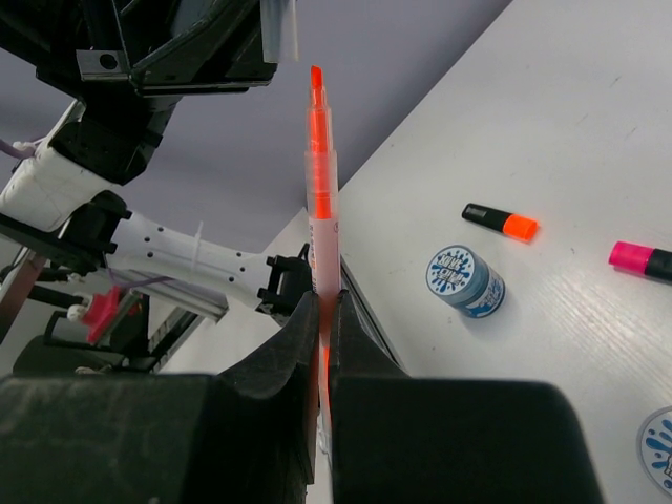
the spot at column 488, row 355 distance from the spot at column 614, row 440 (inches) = 5.4
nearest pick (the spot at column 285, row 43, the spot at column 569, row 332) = spot at column 285, row 43
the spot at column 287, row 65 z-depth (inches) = 27.6
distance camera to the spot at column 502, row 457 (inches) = 1.2
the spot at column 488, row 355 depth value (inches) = 18.0
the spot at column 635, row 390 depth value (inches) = 13.9
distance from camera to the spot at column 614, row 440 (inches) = 13.7
